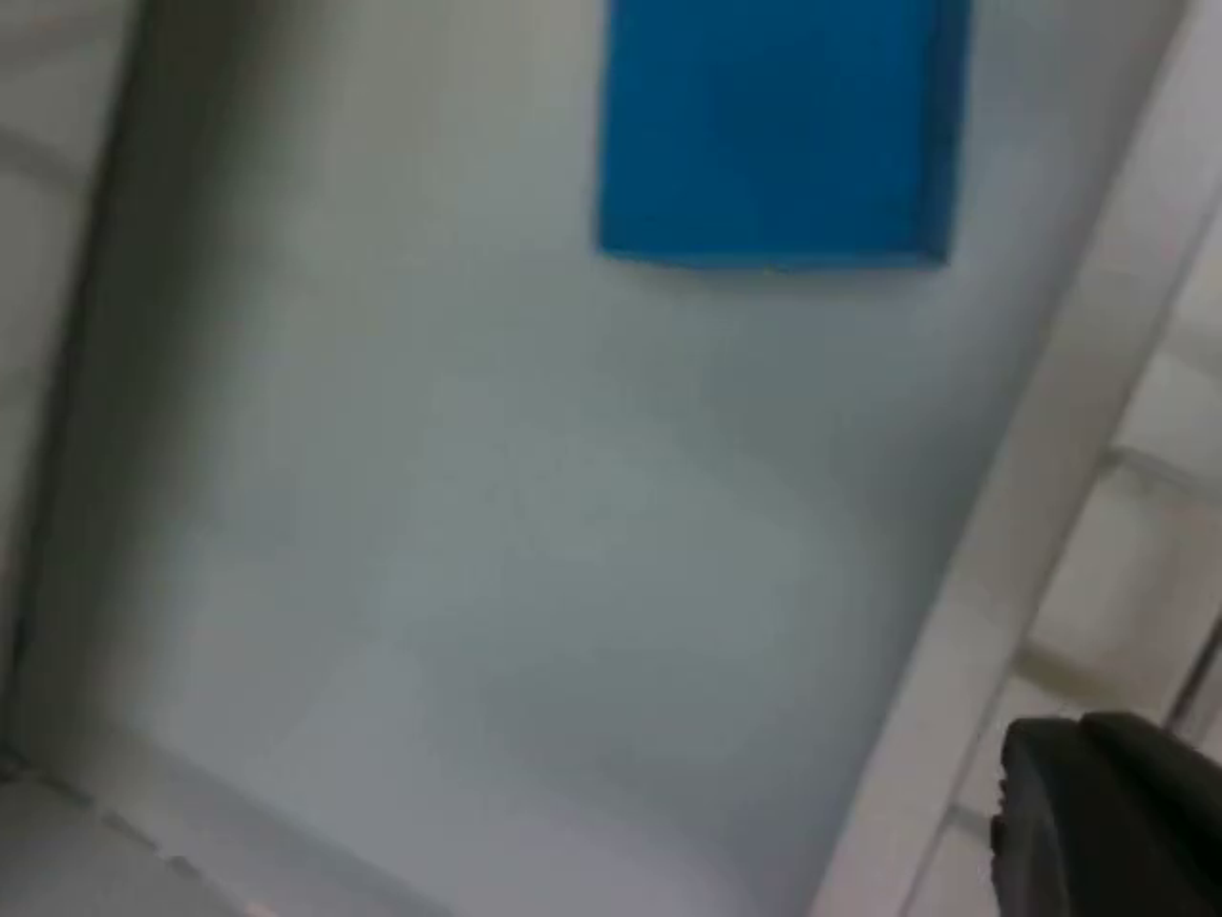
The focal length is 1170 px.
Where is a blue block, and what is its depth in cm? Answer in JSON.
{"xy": [783, 132], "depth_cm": 18.0}
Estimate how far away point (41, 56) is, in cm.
19.5
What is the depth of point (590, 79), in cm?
25.0
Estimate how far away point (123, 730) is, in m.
0.34
